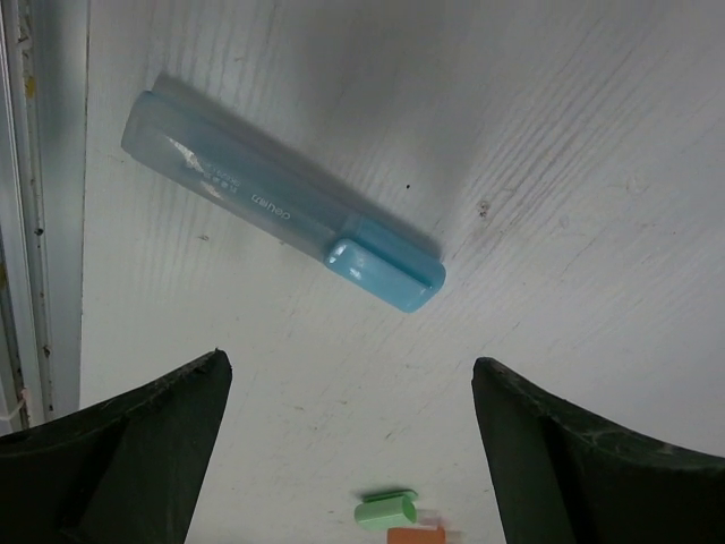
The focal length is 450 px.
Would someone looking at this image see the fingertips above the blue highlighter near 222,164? no
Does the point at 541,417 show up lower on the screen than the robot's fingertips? yes
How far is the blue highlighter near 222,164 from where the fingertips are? 6.4 cm
